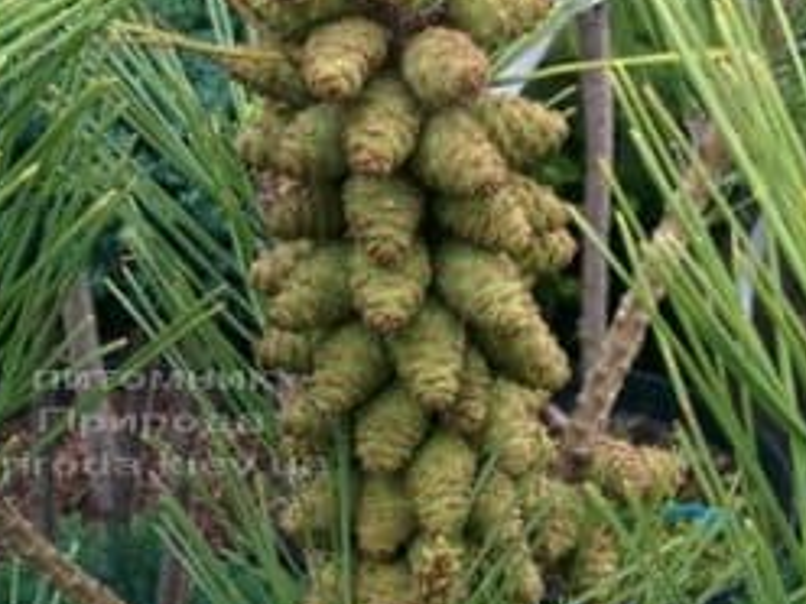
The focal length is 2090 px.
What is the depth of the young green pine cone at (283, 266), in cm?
71.4
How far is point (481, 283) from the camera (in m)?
0.684
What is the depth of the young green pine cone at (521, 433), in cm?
70.8
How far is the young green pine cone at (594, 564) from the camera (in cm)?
84.4
